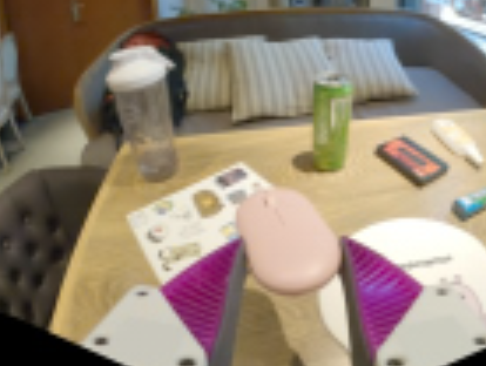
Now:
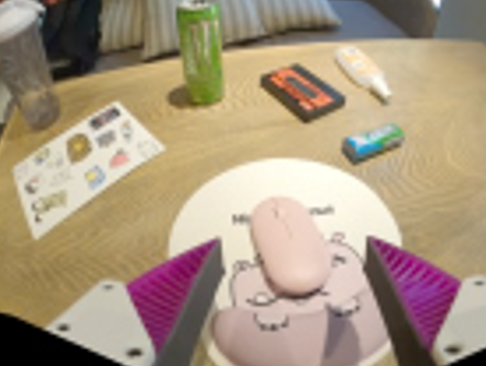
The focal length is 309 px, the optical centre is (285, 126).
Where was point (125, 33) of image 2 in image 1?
[211, 94]
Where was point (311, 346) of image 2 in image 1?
hidden
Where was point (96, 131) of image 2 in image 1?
[225, 189]
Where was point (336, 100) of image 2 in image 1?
[441, 167]
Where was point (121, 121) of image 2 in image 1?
[250, 181]
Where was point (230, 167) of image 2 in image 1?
[364, 226]
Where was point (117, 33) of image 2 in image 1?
[204, 93]
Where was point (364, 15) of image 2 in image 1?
[436, 83]
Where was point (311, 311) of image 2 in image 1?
hidden
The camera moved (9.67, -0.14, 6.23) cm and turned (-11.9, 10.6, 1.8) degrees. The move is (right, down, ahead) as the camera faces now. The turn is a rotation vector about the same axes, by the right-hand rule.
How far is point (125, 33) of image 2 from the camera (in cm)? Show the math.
In image 1: (211, 94)
Lens distortion: too large to triangulate
Depth by eye ≈ 104.9 cm
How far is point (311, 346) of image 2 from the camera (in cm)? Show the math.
In image 1: hidden, so can't triangulate
Depth by eye ≈ 19.6 cm
